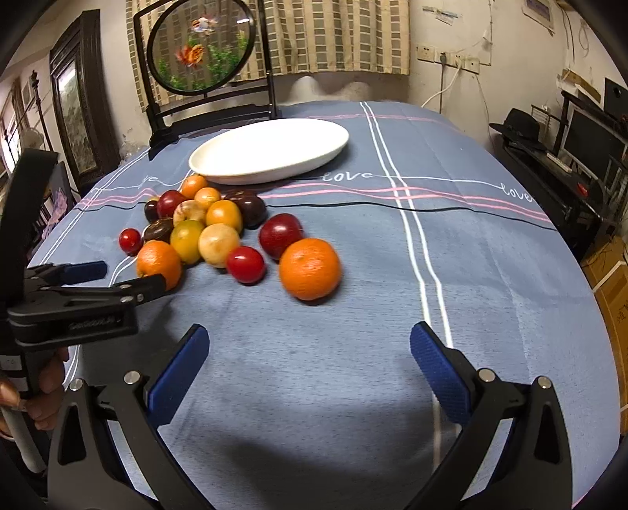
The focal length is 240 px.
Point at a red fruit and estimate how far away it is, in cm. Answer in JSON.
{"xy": [282, 231], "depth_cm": 18.6}
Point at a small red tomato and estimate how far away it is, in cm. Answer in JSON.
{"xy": [245, 263], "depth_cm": 17.7}
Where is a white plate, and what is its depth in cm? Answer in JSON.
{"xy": [278, 149], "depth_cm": 37.6}
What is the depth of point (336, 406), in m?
0.118
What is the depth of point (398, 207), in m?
0.232
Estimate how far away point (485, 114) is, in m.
0.847
